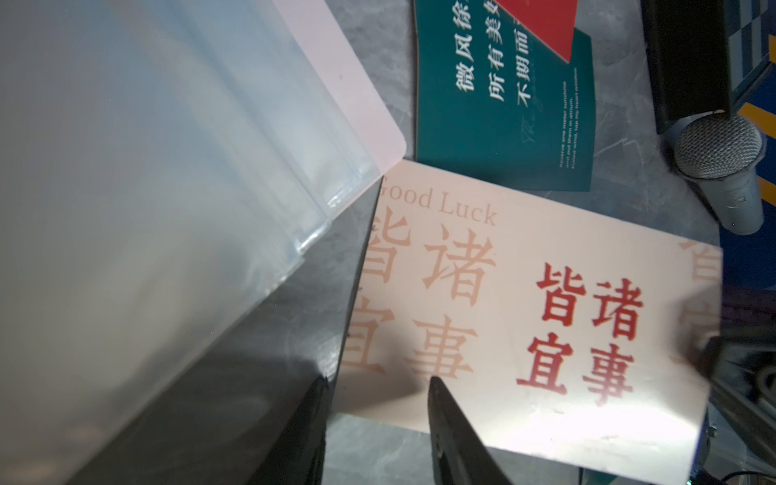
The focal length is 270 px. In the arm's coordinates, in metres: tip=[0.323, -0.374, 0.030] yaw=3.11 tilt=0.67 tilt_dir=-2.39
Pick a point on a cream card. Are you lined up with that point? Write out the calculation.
Cream card: pixel (525, 273)
Going straight down, the gripper lands at: (370, 382)
Offset right in the picture ≈ 0.059 m
Offset up in the picture ≈ 0.037 m
Picture right, in the arm's axes = (cos(yaw), sin(yaw)) = (cos(3.11), sin(3.11)) = (-1.000, 0.032)
Picture up, in the arm's axes = (-sin(yaw), cos(yaw)) = (-0.032, -1.000)
Move = offset right × picture right + offset up × picture up = 0.059 × (-1.000, 0.032) + 0.037 × (-0.032, -1.000) = (-0.060, -0.035) m
New position = tip + move = (0.323, -0.374) + (-0.060, -0.035) = (0.263, -0.409) m
Length of the move = √((-0.060)² + (-0.035)²) = 0.069 m
Lined up (within 0.02 m)? 0.069 ≥ 0.02, so no
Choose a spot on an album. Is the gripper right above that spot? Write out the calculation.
Album: pixel (365, 104)
Going straight down, the gripper lands at: (370, 382)
Offset right in the picture ≈ 0.000 m
Offset up in the picture ≈ 0.097 m
Picture right, in the arm's axes = (cos(yaw), sin(yaw)) = (cos(3.11), sin(3.11)) = (-1.000, 0.032)
Picture up, in the arm's axes = (-sin(yaw), cos(yaw)) = (-0.032, -1.000)
Move = offset right × picture right + offset up × picture up = 0.000 × (-1.000, 0.032) + 0.097 × (-0.032, -1.000) = (-0.003, -0.097) m
New position = tip + move = (0.323, -0.374) + (-0.003, -0.097) = (0.320, -0.471) m
Length of the move = √((-0.003)² + (-0.097)²) = 0.097 m
Lined up (within 0.02 m)? 0.097 ≥ 0.02, so no
